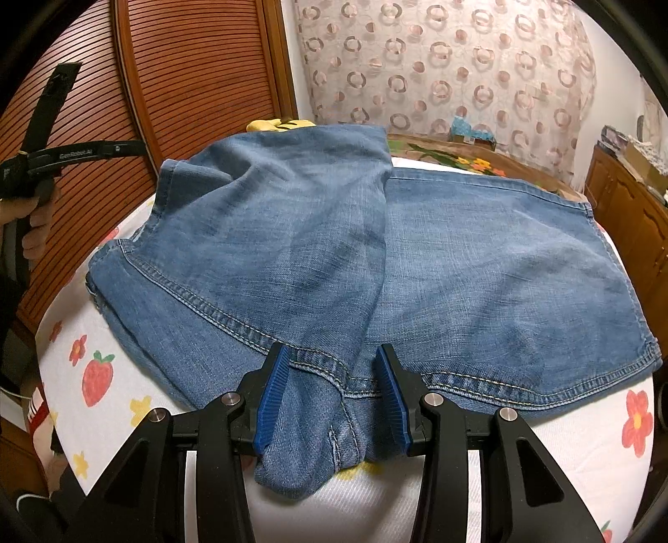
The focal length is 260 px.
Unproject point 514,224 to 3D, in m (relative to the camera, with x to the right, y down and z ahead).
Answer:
(0.156, -0.054, 0.174)

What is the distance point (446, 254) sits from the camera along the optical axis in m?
0.167

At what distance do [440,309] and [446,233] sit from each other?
7.6 cm

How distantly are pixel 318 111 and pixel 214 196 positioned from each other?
6.876 feet

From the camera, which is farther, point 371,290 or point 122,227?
point 122,227

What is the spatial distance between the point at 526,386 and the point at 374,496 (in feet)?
0.282

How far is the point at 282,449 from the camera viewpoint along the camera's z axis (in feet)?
0.278

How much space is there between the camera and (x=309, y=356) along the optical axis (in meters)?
0.117

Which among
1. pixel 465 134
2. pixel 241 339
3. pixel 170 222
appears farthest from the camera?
pixel 465 134

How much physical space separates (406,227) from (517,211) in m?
0.114

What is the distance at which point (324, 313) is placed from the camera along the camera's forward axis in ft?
0.432

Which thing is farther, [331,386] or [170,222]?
[170,222]

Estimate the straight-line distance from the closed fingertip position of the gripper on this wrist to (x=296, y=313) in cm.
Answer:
3.0

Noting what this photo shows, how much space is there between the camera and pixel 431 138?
1.557m

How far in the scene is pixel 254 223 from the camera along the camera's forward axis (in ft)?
0.615

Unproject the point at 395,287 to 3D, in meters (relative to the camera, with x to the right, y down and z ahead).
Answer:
(0.039, -0.001, 0.154)

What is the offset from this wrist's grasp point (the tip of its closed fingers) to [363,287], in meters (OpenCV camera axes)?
(0.017, -0.037, 0.012)

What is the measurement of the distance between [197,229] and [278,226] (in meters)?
0.076

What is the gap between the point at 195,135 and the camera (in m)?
0.712

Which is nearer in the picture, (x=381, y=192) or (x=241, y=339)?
(x=241, y=339)

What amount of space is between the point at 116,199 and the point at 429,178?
0.846 metres

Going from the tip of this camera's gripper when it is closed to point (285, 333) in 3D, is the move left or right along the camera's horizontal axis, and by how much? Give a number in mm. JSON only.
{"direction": "left", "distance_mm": 24}

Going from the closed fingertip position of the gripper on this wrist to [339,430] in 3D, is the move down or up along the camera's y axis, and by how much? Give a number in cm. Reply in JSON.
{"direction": "down", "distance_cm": 2.3}

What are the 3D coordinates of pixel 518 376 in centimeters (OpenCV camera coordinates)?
(9.1, 4.2, 9.6)

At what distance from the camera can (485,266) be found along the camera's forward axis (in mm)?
150

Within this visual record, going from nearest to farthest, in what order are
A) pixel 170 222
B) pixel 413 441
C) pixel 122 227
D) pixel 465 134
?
1. pixel 413 441
2. pixel 170 222
3. pixel 122 227
4. pixel 465 134

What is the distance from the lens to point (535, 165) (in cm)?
123.8
